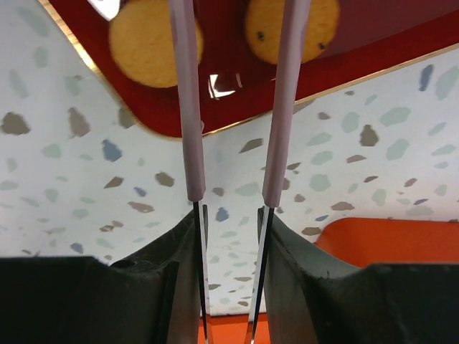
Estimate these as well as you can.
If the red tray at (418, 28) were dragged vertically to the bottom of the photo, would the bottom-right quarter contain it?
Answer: yes
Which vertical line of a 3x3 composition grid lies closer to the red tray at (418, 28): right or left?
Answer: right
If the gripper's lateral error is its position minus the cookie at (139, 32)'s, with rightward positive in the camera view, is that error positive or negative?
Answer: positive
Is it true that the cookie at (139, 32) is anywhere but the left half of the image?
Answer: no
